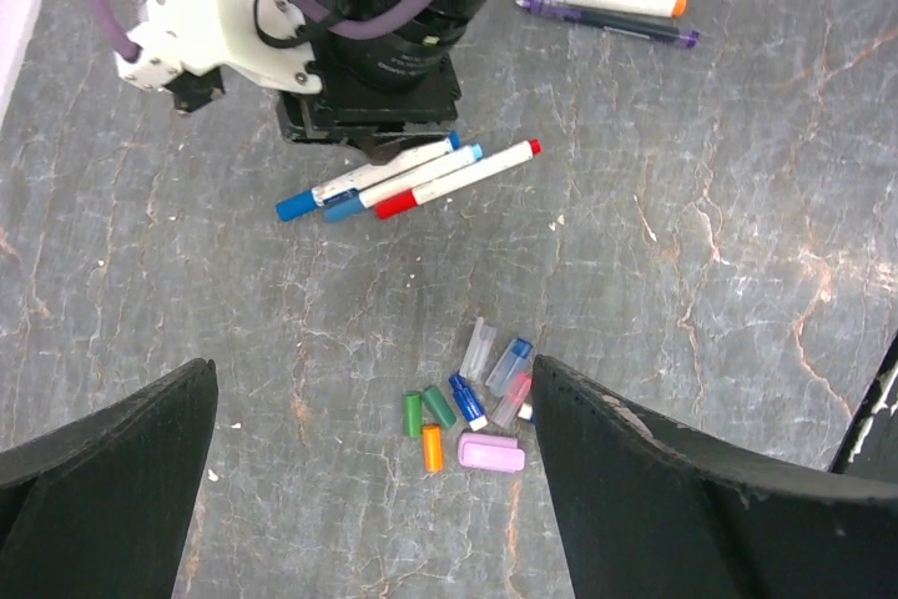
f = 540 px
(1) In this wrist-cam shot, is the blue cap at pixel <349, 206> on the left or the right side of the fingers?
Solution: left
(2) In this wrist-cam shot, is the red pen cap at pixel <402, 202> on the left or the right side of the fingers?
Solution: right
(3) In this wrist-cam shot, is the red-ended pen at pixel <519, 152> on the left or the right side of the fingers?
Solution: right
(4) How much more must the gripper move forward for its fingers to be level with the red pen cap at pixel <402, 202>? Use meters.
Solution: ~0.222 meters
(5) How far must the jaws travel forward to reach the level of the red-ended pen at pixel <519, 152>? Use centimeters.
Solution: ~23.3 centimeters
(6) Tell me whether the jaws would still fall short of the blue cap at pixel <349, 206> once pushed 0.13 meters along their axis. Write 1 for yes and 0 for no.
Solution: 1
